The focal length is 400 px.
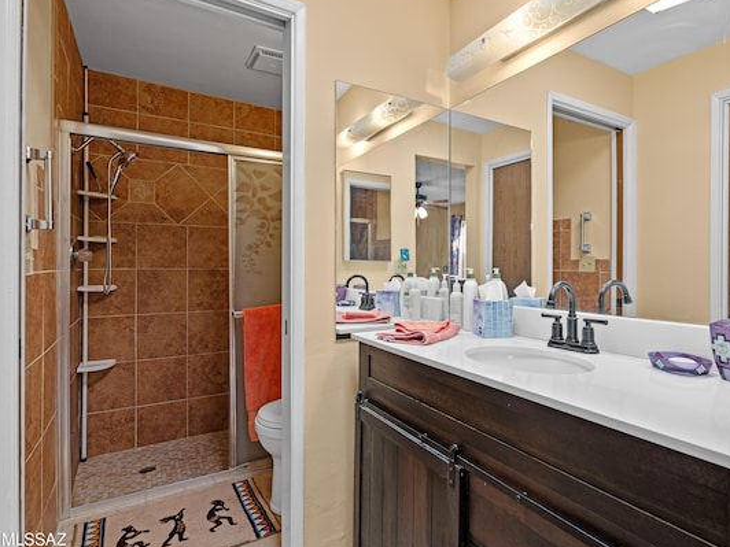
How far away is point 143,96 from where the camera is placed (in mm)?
2742

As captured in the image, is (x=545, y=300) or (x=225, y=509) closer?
(x=545, y=300)

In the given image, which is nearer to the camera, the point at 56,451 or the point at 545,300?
the point at 545,300

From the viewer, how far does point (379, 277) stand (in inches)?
71.7

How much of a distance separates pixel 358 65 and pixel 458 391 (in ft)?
4.46

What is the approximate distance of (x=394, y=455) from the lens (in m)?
1.28

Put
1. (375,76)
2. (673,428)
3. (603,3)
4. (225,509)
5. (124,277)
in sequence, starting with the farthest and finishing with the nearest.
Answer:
(124,277)
(225,509)
(375,76)
(603,3)
(673,428)

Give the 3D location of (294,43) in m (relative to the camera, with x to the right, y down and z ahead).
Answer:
(-0.27, -0.88, 1.52)

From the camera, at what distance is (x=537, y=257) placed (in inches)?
61.3

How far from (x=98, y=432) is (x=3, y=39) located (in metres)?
2.41

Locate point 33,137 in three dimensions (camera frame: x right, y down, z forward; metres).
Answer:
(-1.13, -0.46, 1.42)

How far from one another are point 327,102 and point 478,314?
3.40ft

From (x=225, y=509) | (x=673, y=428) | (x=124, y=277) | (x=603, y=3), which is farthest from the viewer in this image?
(x=124, y=277)

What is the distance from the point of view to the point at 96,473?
7.89 feet

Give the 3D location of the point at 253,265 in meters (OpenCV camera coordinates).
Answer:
(-0.68, -0.05, 2.46)

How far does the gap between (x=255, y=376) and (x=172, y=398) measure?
970mm

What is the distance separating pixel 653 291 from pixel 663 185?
0.31 m

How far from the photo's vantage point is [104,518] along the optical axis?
1.97 m

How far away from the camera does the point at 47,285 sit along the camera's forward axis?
65.1 inches

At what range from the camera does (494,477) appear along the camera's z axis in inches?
36.2

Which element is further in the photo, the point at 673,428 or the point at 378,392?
the point at 378,392

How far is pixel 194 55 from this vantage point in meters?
2.37

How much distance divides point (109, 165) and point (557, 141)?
2640mm
